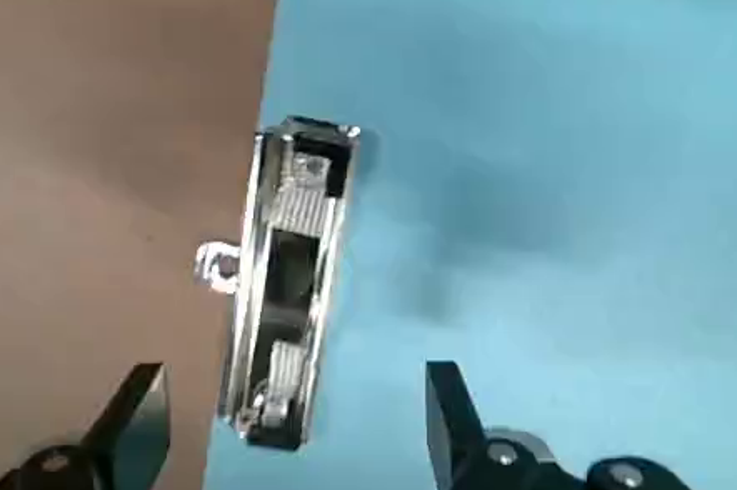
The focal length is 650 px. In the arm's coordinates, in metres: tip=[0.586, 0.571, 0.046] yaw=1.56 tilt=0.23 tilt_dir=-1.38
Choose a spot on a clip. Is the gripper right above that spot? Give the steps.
Clip: pixel (285, 282)
Spot straight below the gripper: (324, 338)
Offset right in the image ≈ -0.009 m
Offset up in the image ≈ 0.017 m
Image right, in the arm's axes = (cos(yaw), sin(yaw)) = (cos(1.56), sin(1.56)) = (0.011, 1.000)
Image up, in the arm's axes = (-sin(yaw), cos(yaw)) = (-1.000, 0.011)
Move = offset right * image right + offset up * image up = -0.009 * (0.011, 1.000) + 0.017 * (-1.000, 0.011) = (-0.017, -0.009) m
New position = tip + move = (0.586, 0.571) + (-0.017, -0.009) = (0.569, 0.562) m
Length of the move = sqrt((-0.017)^2 + (-0.009)^2) = 0.019 m
Lined up (within 0.02 m)? 0.019 < 0.02, so yes
